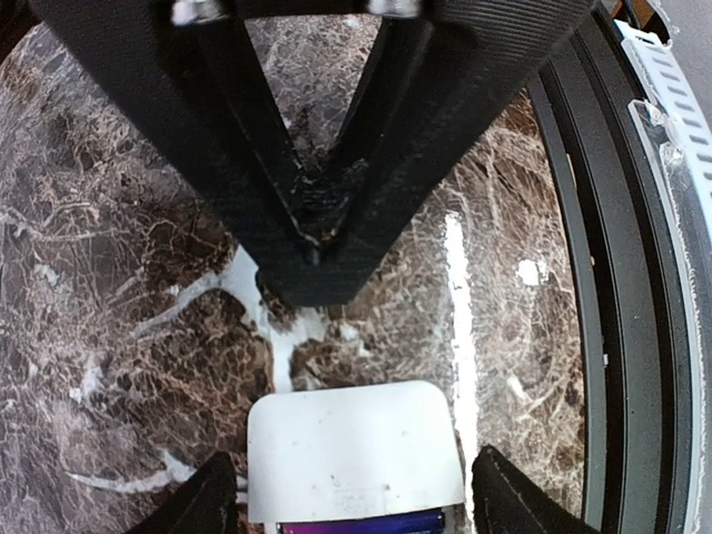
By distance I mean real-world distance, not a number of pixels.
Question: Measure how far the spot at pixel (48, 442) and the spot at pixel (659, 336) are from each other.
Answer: 23.4 centimeters

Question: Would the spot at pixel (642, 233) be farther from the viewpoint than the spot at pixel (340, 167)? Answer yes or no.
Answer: Yes

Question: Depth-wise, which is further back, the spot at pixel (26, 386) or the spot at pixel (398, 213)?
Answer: The spot at pixel (26, 386)

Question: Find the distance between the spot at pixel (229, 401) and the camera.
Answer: 10.7 centimeters

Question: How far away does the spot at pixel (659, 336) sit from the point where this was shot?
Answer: 11.1 centimeters

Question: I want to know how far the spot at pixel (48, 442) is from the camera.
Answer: 10.1 centimeters

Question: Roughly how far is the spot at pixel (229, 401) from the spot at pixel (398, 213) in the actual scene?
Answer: 7.9 centimeters

